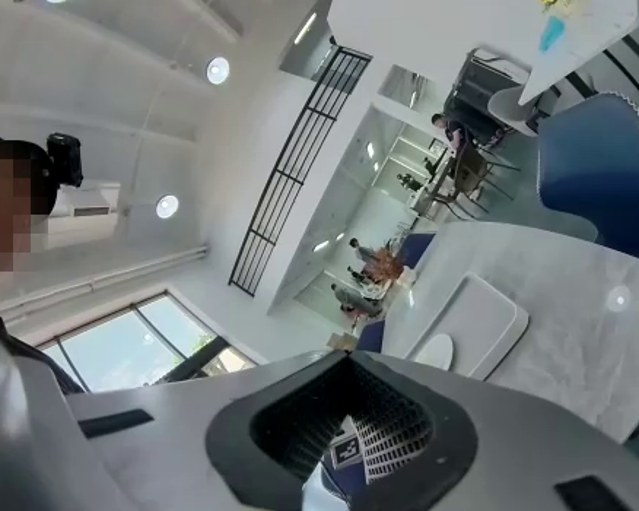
### Find the depth of the spot at (327, 285).
A) 6.2 metres
B) 4.0 metres
A) 6.2 metres

### At what distance from the camera does the spot at (304, 59) appear?
A) 3.9 metres
B) 1.8 metres
C) 8.2 metres
D) 17.5 metres
A) 3.9 metres

### Distance of the spot at (436, 44) relative to the spot at (237, 243)?
A) 3.4 metres
B) 5.3 metres
C) 8.1 metres
B) 5.3 metres

### How far is the spot at (429, 108) from the spot at (327, 285)?
A) 8.4 metres
B) 5.1 metres
C) 3.1 metres
D) 1.9 metres
B) 5.1 metres

